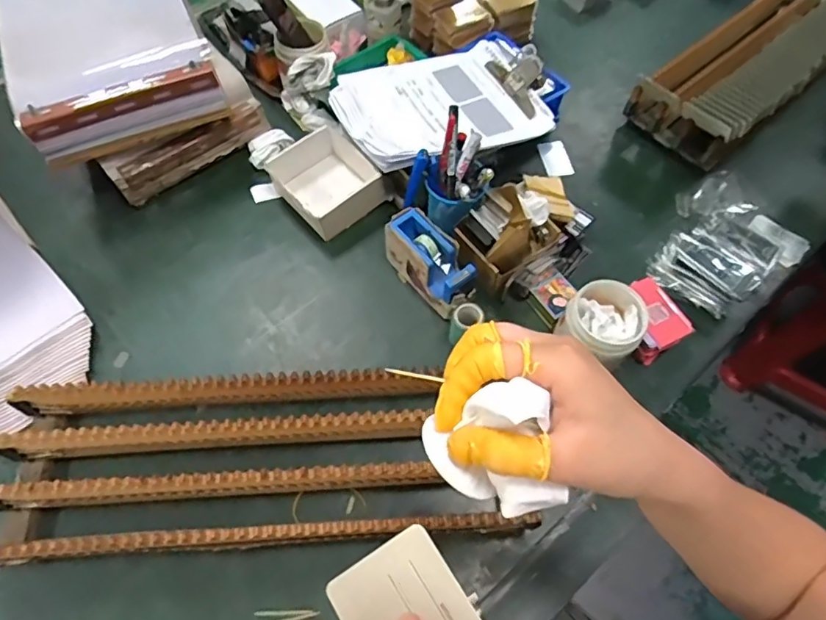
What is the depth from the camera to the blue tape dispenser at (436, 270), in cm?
72.0
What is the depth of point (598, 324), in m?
0.638
